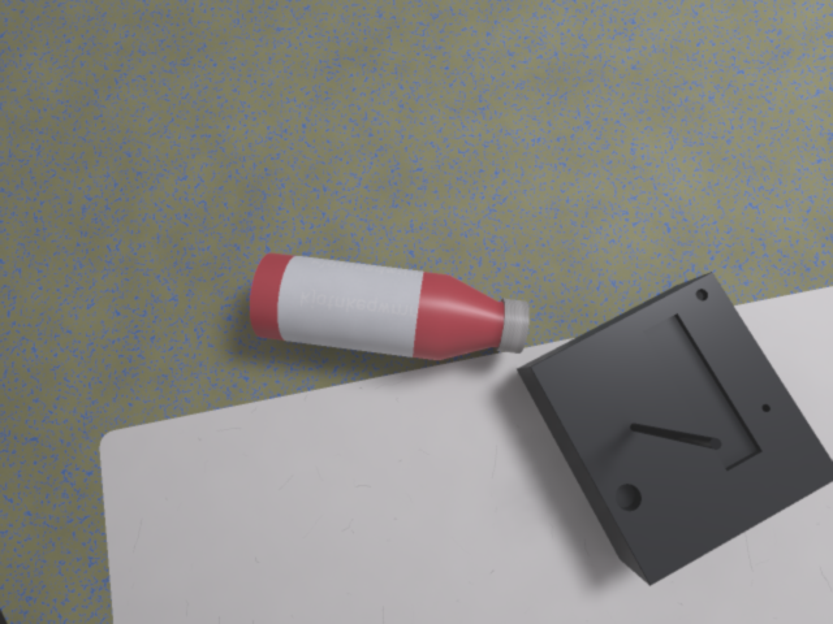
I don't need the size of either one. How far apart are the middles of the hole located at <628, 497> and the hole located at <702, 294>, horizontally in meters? 0.116
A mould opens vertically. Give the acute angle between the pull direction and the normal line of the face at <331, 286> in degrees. 12
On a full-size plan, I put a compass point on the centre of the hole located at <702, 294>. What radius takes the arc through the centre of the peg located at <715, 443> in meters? 0.083
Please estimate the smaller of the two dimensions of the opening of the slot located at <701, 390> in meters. 0.022
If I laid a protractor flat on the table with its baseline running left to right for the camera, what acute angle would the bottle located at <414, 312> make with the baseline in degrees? 7
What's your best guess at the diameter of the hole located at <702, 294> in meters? 0.007
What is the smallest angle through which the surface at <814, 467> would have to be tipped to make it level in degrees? 0
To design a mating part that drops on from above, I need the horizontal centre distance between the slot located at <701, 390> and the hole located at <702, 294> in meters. 0.052
